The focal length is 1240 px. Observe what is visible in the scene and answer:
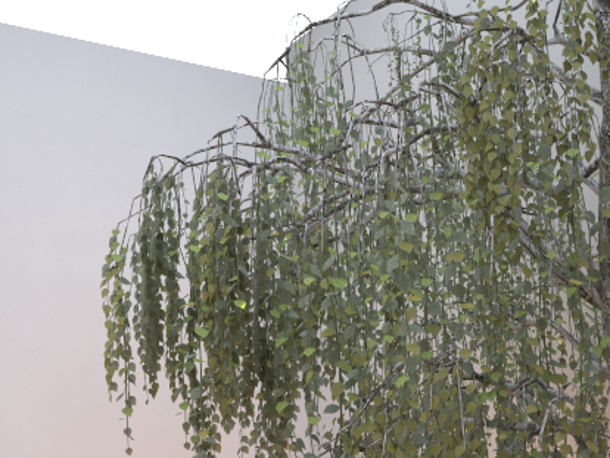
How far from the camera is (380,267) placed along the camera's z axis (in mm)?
2101

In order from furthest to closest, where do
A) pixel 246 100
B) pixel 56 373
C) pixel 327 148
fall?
pixel 246 100 > pixel 56 373 > pixel 327 148

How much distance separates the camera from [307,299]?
245 centimetres

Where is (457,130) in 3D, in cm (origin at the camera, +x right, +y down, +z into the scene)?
(28, -18, 237)

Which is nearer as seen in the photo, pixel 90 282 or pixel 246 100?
pixel 90 282

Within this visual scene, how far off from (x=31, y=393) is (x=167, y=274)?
1.99 metres

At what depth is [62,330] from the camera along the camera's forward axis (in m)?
4.77

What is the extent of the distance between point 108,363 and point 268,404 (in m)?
0.36

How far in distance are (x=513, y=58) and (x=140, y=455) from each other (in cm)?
290

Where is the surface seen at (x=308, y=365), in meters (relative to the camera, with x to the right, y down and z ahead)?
(0.00, 0.27, 2.43)

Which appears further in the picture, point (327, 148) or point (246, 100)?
point (246, 100)

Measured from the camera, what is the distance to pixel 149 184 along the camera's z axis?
9.40ft

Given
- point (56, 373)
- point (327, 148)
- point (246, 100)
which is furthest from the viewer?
point (246, 100)

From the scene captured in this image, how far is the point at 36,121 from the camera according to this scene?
4.96 meters

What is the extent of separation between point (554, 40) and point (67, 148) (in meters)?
2.79

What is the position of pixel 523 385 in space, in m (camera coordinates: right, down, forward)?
(0.38, 0.27, 2.16)

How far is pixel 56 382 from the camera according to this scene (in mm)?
4706

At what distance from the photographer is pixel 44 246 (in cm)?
484

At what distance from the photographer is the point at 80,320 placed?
482cm

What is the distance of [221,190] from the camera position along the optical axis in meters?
2.72

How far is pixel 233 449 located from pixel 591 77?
2067mm

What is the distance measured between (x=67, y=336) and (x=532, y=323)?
2.21 meters
